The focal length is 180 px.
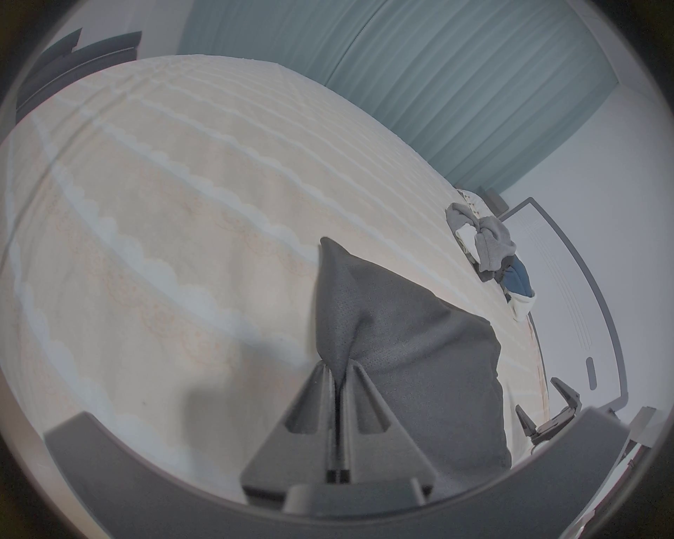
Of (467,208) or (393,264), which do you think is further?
(467,208)

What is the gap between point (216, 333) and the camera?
83 mm

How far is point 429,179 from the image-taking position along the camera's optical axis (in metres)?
0.630

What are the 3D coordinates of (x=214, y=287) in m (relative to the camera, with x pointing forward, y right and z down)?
(0.094, -0.070, 0.010)

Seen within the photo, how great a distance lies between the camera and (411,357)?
0.431 feet

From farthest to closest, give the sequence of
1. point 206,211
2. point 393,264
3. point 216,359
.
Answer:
point 393,264
point 206,211
point 216,359

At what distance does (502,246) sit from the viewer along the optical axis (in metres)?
0.332

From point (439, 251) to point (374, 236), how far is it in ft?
0.550

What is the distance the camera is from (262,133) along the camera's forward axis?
0.640ft

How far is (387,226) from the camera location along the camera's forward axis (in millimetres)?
231

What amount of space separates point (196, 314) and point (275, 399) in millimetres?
62

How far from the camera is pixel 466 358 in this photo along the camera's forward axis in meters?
0.171

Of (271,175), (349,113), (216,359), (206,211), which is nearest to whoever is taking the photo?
(216,359)

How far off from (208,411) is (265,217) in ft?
0.434

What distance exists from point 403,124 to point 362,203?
1.408 m

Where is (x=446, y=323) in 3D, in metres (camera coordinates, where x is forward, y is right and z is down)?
(0.168, 0.116, 0.056)

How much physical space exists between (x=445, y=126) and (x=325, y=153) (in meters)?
1.439

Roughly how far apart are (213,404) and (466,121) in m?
1.776

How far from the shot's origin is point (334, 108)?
488mm

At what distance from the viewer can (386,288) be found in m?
0.148

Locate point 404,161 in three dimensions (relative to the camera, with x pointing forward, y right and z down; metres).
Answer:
(0.538, 0.232, -0.365)

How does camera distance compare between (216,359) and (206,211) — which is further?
(206,211)

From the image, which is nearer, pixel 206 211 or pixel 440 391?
pixel 206 211
